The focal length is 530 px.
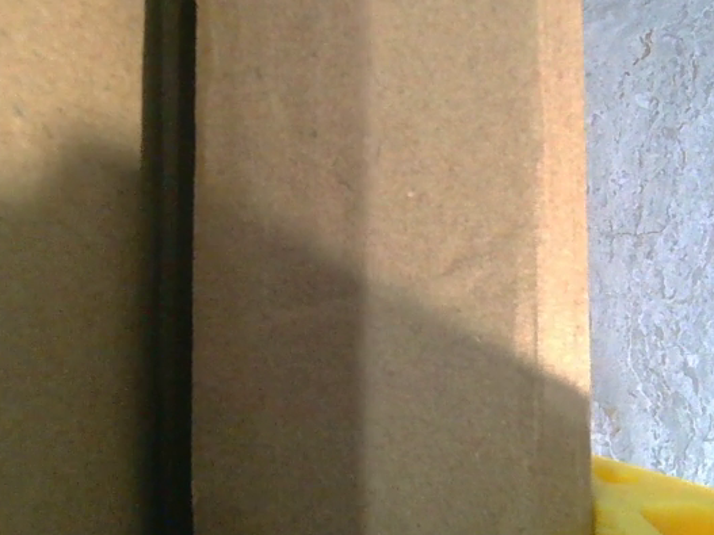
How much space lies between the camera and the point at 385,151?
6.2 cm

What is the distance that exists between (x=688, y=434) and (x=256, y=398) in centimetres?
20.9

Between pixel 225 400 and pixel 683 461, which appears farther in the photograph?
pixel 683 461

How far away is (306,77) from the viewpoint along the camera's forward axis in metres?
0.063

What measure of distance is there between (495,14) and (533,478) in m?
0.056

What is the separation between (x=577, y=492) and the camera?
0.212 ft

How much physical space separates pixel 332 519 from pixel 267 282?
0.092ft

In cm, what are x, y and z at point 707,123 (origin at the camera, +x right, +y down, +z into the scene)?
(14.2, -5.8, 21.4)

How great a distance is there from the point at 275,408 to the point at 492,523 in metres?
0.028

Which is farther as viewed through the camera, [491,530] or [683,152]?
[683,152]

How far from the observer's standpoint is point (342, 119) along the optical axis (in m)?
0.062

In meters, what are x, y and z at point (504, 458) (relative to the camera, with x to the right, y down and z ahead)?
(0.017, 0.022, 0.061)

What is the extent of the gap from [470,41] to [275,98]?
0.080ft

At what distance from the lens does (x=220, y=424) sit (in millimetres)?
64

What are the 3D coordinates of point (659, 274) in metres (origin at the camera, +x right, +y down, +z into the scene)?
(0.122, 0.003, 0.212)

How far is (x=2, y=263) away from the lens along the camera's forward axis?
5.2cm

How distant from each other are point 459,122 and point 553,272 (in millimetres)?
21

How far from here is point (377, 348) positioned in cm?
6.0

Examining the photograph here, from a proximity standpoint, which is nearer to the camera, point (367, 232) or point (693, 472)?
point (367, 232)

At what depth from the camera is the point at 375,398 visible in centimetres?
6.0

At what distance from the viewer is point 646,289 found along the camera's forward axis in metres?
0.213
